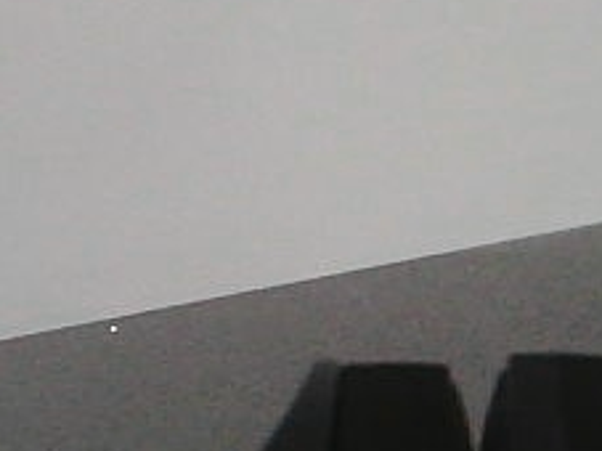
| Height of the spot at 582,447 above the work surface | 6.6 inches |
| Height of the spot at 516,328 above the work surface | 0.0 inches |
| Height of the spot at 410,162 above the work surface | 1.9 inches |
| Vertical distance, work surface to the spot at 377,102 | 3.2 inches |
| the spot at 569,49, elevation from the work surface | 3.6 inches |
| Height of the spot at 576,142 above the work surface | 1.6 inches |
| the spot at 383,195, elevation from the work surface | 1.3 inches |
